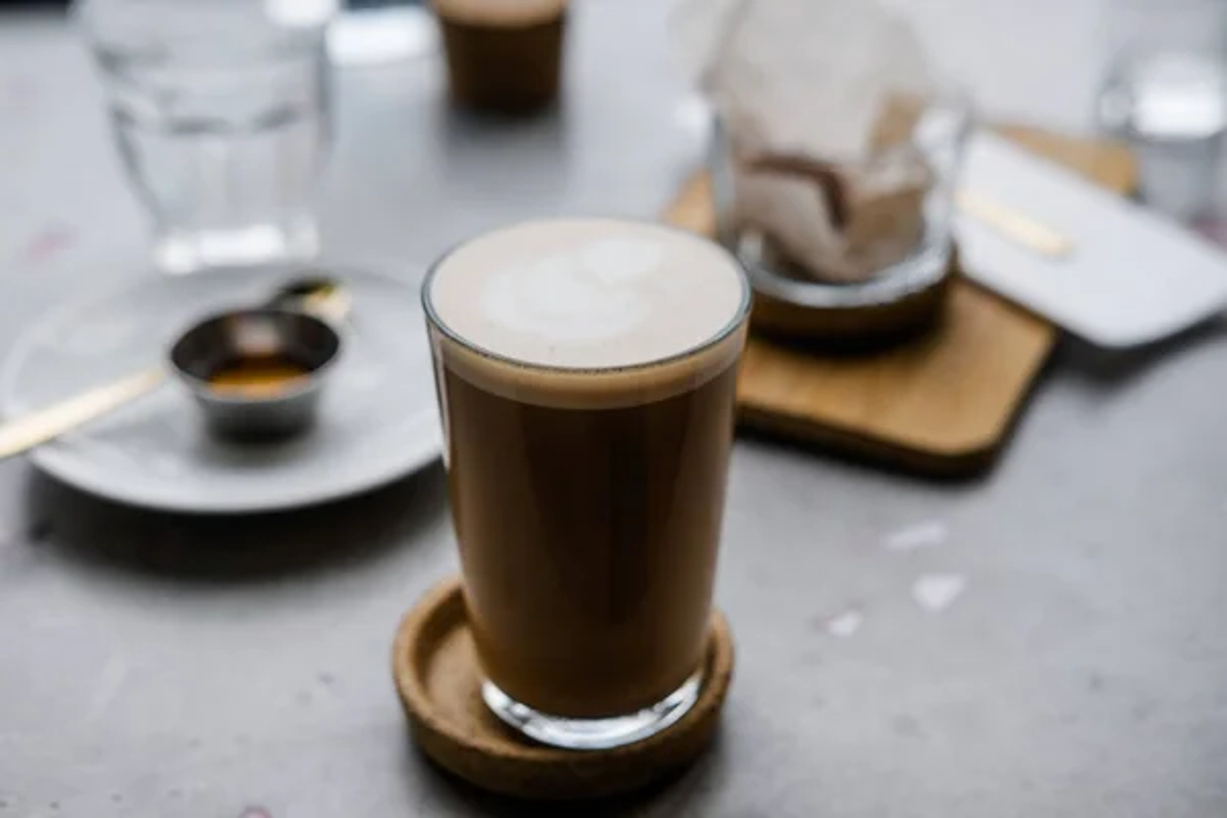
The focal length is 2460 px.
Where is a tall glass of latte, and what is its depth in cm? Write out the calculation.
Position in the image: (587, 465)
Endpoints: (583, 219), (592, 747)
Apparent size = √((592 − 583)² + (747 − 219)²) = 528 px
True size ≈ 13.8 cm
Distance = focal length × true size ÷ apparent size = 2460 × 13.8 ÷ 528 = 64.3 cm
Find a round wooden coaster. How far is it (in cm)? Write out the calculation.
Position in the image: (500, 747)
Endpoints: (397, 682), (696, 755)
Apparent size = √((696 − 397)² + (755 − 682)²) = 308 px
True size ≈ 8.4 cm
Distance = focal length × true size ÷ apparent size = 2460 × 8.4 ÷ 308 = 67.1 cm
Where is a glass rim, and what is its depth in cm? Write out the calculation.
Position in the image: (589, 371)
Endpoints: (422, 301), (753, 297)
Apparent size = √((753 − 422)² + (301 − 297)²) = 331 px
True size ≈ 8.6 cm
Distance = focal length × true size ÷ apparent size = 2460 × 8.6 ÷ 331 = 63.9 cm
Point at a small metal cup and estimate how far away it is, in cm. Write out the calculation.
Position in the image: (256, 344)
Endpoints: (176, 373), (332, 365)
Apparent size = √((332 − 176)² + (373 − 365)²) = 156 px
True size ≈ 5.1 cm
Distance = focal length × true size ÷ apparent size = 2460 × 5.1 ÷ 156 = 80.4 cm
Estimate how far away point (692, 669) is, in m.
0.686
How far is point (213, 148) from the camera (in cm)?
94.5
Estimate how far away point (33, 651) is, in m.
0.729
